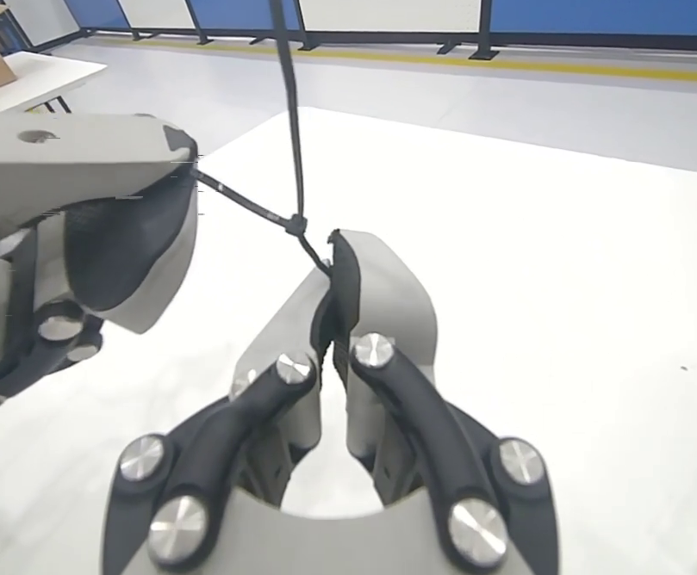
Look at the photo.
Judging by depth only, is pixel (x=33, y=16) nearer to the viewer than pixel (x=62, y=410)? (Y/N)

N

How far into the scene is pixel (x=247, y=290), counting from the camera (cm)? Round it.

34 cm

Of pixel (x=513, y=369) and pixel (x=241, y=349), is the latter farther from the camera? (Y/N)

Y

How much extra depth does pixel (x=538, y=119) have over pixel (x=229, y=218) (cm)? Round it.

99 cm

